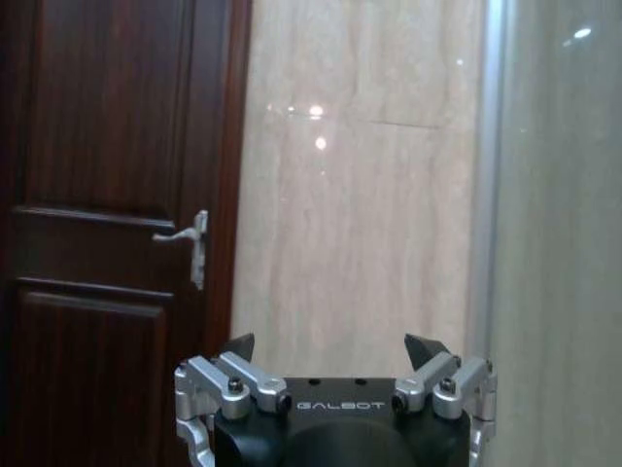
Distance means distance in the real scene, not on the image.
distance from pixel (x=237, y=149) to pixel (x=120, y=309) is roughly 444 mm
The estimated depth of pixel (x=501, y=45) from the camera is 651 mm.
Relative to the camera, pixel (x=120, y=309) sits at a depth of 799 mm.
